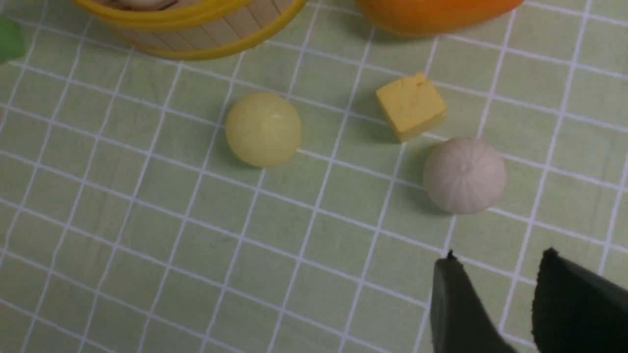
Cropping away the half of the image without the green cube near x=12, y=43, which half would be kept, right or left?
Left.
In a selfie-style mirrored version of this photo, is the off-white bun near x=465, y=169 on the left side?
Yes.
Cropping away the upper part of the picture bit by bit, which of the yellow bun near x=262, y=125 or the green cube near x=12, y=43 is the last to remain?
The yellow bun.
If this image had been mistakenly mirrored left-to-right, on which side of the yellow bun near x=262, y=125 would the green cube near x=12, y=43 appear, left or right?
Right.
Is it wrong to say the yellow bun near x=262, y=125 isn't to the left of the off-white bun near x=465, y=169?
Yes.
